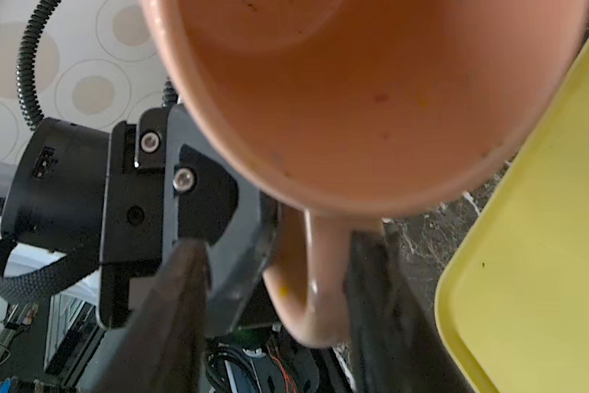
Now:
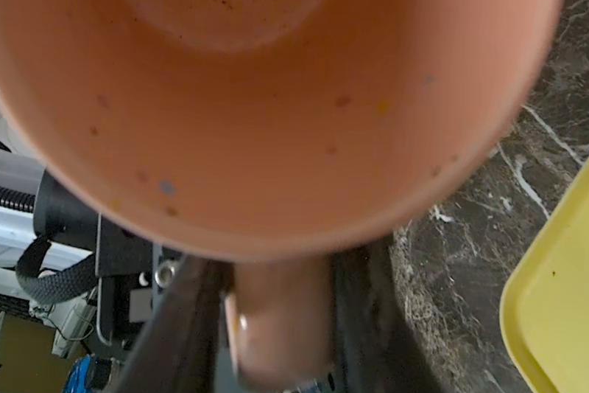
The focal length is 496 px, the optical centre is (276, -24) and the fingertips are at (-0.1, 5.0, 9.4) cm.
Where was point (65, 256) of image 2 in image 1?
[30, 259]
